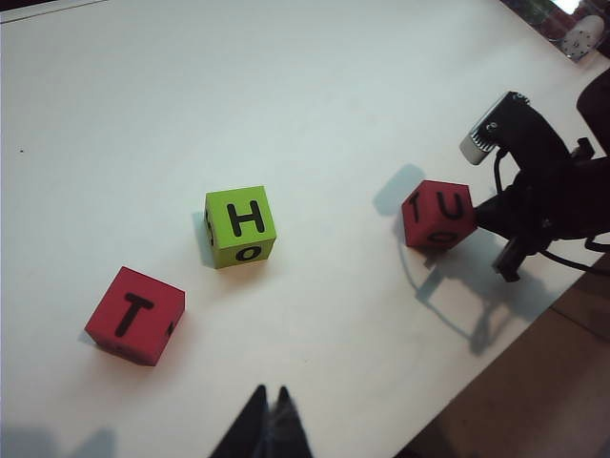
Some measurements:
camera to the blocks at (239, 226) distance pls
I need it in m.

Approx. 0.359 meters

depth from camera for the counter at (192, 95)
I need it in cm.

Approx. 46.2 centimeters

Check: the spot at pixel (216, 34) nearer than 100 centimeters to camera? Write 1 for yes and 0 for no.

1

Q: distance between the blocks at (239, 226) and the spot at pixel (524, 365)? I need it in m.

Approx. 1.205 meters

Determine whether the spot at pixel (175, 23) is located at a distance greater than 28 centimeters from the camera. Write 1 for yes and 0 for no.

1

